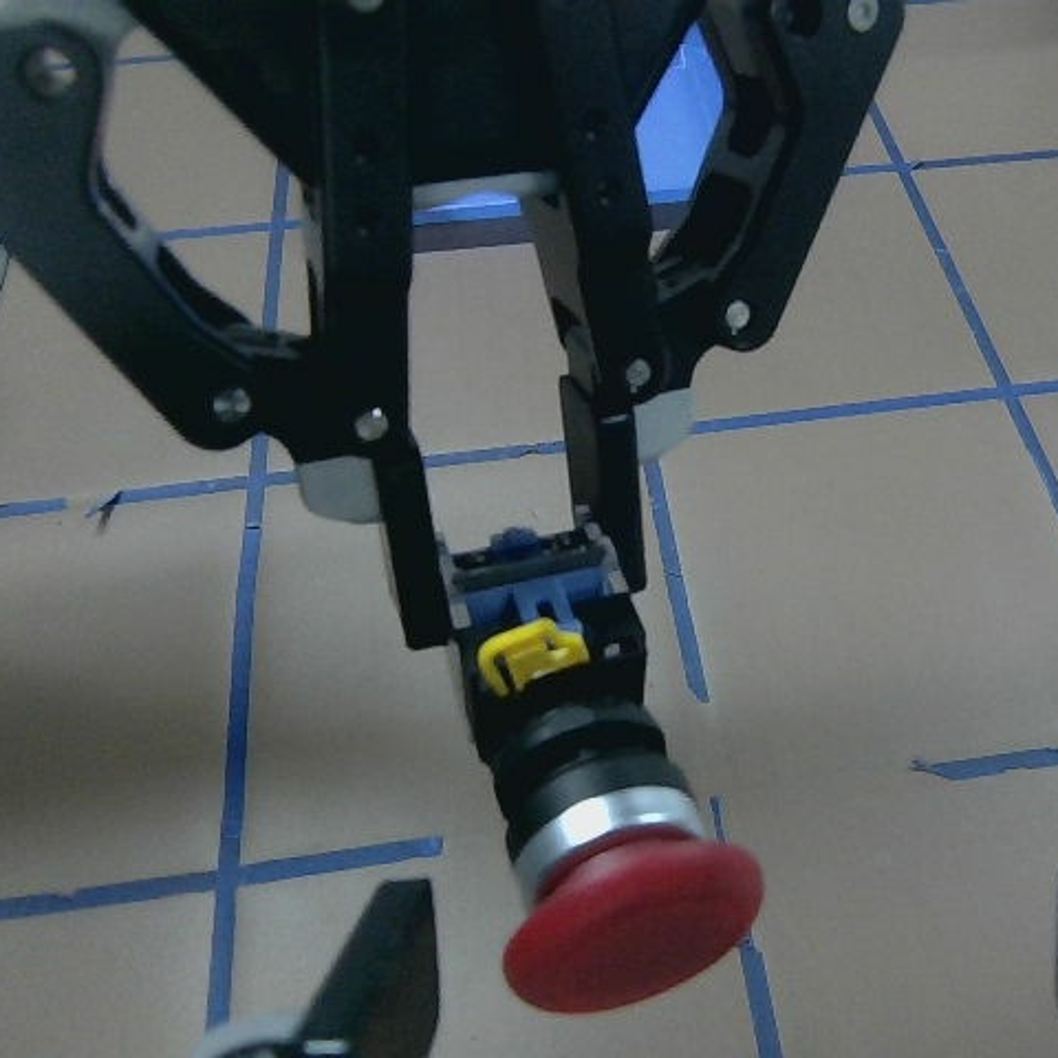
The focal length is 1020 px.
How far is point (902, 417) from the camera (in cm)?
65.1
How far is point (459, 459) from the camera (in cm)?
62.8
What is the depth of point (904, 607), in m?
0.574
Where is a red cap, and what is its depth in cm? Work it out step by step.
Position in the image: (629, 946)
Endpoints: (509, 984), (755, 861)
Size in pixels = sqrt((755 - 509)^2 + (984 - 861)^2) = 275 px
True size ≈ 4.4 cm
Distance from the camera = focal length * true size / size in pixels = 1020 * 4.4 / 275 = 16.3 cm
